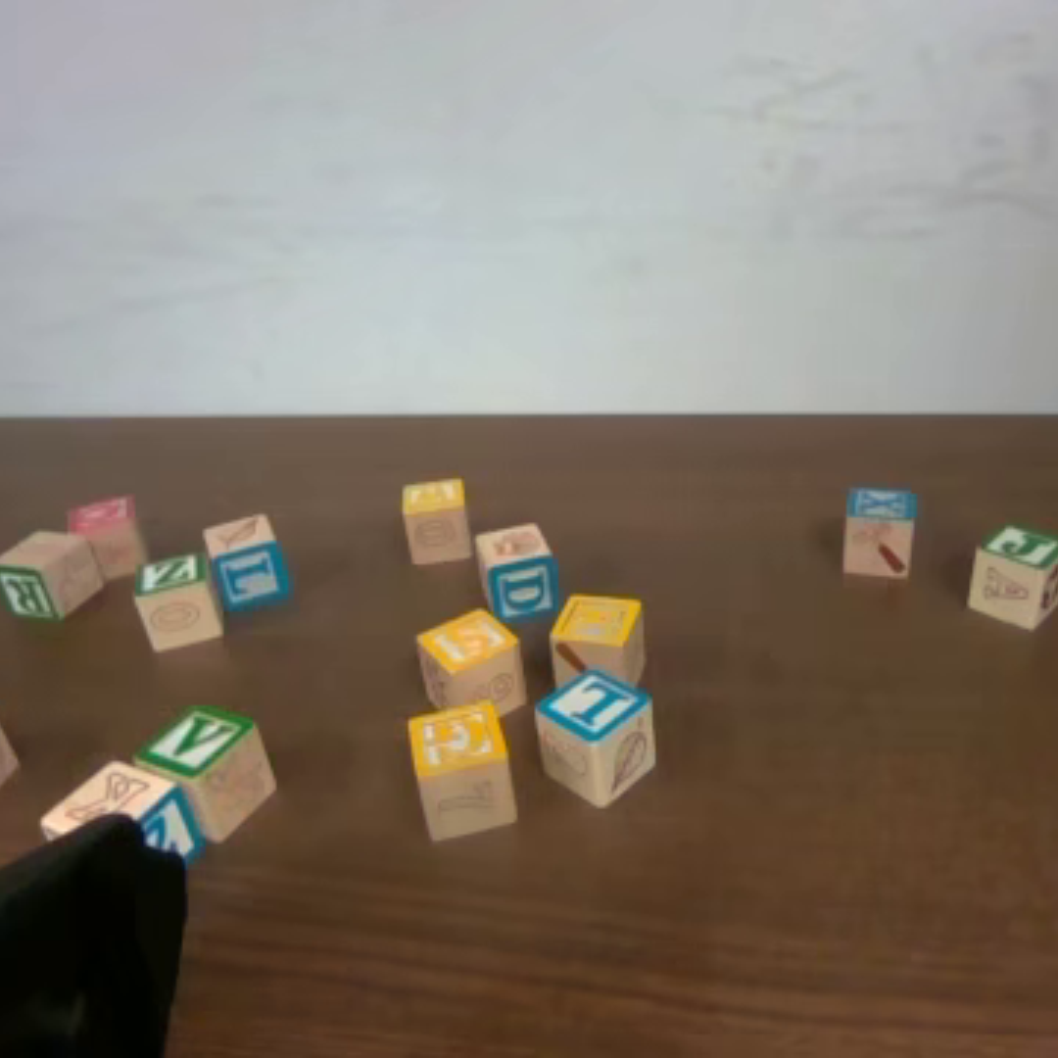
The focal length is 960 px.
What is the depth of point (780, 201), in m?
0.556
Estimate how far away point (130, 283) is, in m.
0.634
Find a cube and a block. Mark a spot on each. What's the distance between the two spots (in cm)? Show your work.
Cube: at (592, 715), depth ≈ 32.7 cm
Block: at (462, 762), depth ≈ 31.1 cm
Gap across the image ≈ 4.3 cm
Depth gap = 32.7 − 31.1 = 1.6 cm
Total distance = √(gap across the image² + depth gap²) = √(4.3² + 1.6²) = 4.6 cm
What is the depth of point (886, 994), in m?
0.264
